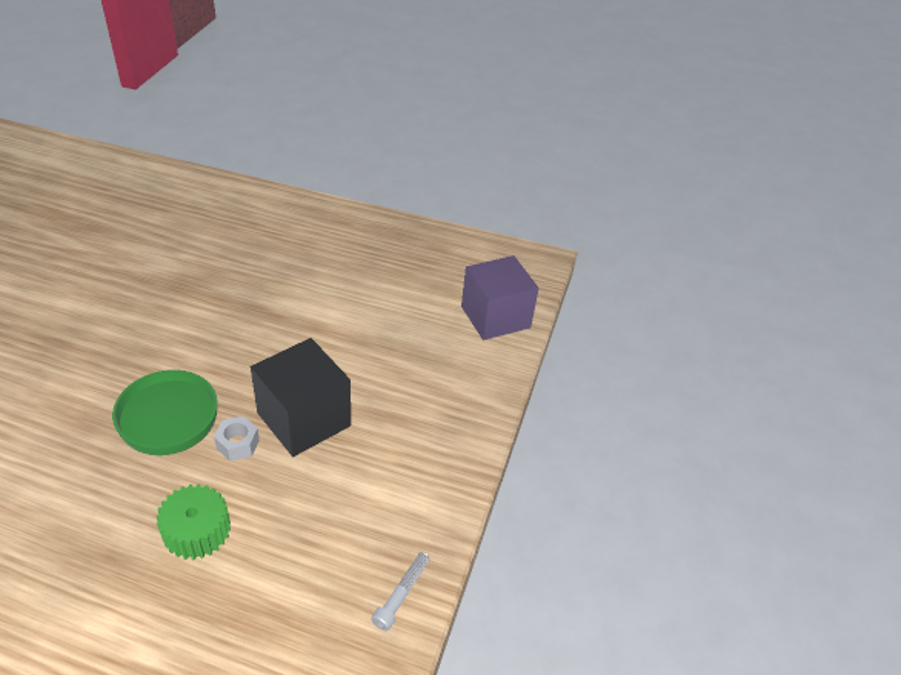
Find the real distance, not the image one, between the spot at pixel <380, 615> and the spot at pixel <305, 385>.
15.5 cm
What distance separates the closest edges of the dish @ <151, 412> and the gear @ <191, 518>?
4.1 cm
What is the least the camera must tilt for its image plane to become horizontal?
46 degrees
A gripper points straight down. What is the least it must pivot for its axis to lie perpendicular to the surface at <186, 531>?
1 degree
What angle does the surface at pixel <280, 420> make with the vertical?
0 degrees
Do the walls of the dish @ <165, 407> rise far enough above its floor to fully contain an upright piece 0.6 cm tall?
Yes
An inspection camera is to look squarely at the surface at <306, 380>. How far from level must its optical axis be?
90 degrees
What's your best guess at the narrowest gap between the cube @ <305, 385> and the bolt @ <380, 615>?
11.0 cm
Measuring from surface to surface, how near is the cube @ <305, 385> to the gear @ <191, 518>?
5.9 cm
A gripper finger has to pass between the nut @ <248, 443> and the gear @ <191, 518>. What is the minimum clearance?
3.4 cm
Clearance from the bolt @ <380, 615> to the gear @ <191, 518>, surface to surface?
10.4 cm
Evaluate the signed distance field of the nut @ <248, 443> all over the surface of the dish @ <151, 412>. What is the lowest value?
0.8 cm
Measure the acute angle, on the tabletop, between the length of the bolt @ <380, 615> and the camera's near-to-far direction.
24 degrees
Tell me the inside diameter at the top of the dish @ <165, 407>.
6.8 cm
